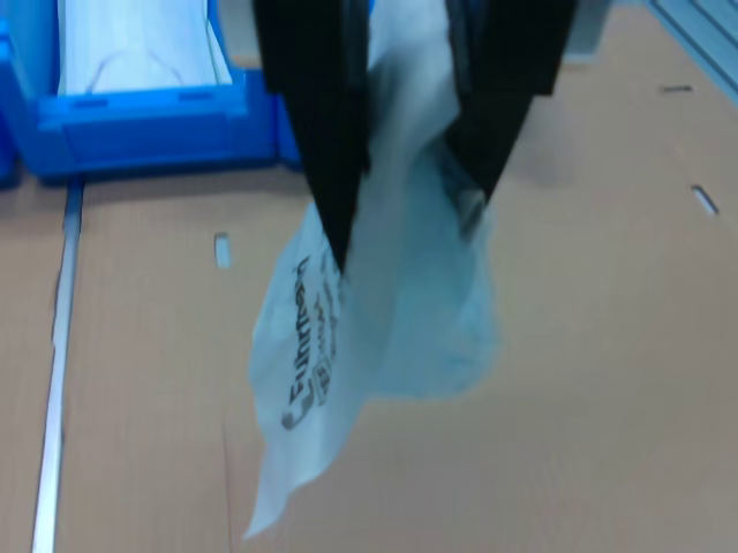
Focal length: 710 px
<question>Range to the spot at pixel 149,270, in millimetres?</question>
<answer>406 millimetres</answer>
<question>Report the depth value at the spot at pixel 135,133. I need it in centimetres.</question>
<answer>41.7 centimetres</answer>
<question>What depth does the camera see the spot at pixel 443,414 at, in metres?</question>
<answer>0.355 metres</answer>
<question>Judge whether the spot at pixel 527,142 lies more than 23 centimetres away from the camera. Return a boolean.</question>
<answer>true</answer>
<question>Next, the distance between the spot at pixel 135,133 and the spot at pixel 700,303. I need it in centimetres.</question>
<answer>34.2 centimetres</answer>
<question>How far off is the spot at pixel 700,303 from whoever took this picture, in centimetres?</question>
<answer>41.5 centimetres</answer>
